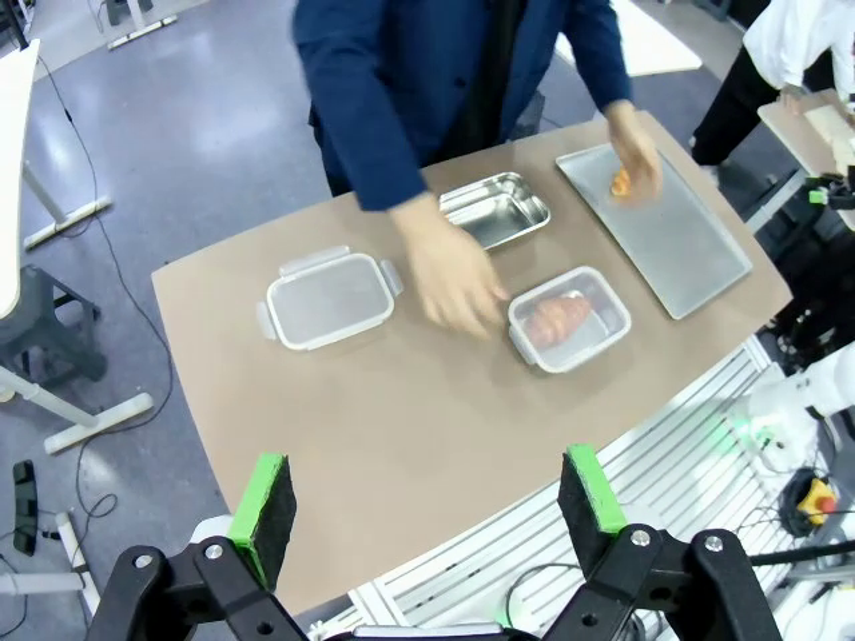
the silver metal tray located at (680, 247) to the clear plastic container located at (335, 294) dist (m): 0.690
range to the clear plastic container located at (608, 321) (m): 0.776
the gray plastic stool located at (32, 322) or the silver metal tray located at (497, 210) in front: silver metal tray
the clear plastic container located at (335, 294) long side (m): 0.233
